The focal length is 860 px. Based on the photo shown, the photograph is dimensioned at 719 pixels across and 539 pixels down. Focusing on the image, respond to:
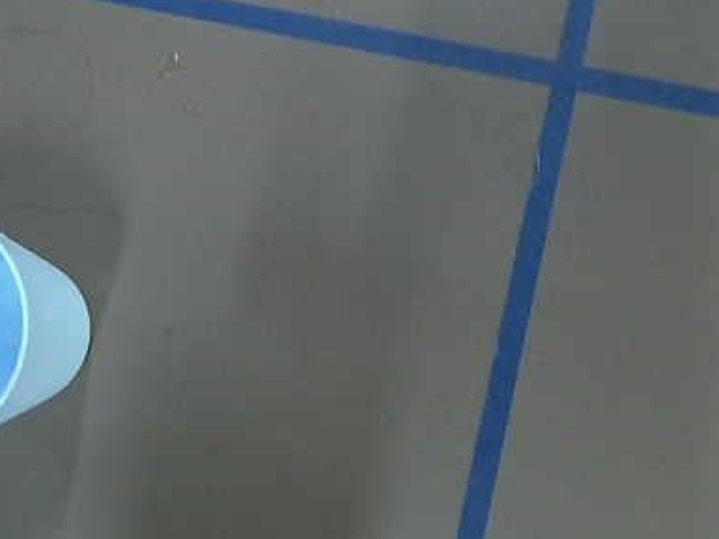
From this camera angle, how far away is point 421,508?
325mm

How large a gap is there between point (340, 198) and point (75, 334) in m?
0.112

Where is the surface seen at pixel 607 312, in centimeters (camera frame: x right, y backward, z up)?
(9.3, -32.8, -1.6)

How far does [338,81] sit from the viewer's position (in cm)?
33.9

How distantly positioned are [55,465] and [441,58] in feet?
0.719

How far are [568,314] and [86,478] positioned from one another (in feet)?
0.641

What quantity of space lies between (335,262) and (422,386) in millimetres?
58

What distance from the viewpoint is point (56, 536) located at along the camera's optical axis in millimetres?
330

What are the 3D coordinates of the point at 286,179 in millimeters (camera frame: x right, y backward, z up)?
(-29, -337, 35)

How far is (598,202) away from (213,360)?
15.9 centimetres

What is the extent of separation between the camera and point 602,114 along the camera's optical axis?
33.4cm

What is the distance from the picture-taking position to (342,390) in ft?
1.082

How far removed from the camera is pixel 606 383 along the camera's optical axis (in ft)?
1.071

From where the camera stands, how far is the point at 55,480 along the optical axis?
0.332 meters

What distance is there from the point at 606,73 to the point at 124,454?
0.778 ft

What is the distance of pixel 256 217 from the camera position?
33.6 centimetres

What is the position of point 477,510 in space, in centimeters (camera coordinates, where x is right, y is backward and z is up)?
(4.4, -32.5, -9.0)

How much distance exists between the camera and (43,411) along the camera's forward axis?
334mm
